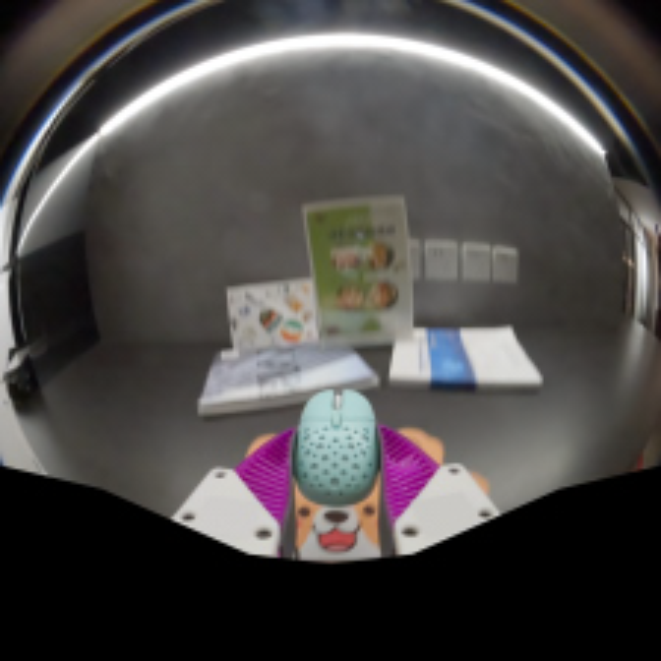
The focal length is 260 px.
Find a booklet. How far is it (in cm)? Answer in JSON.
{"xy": [358, 249], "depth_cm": 51.0}
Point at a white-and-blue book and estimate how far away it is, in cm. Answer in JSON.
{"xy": [458, 358], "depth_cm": 45.0}
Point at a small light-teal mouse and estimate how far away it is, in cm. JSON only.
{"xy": [334, 452], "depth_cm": 11.2}
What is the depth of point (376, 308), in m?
0.548
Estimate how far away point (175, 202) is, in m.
0.549
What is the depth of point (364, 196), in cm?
54.0
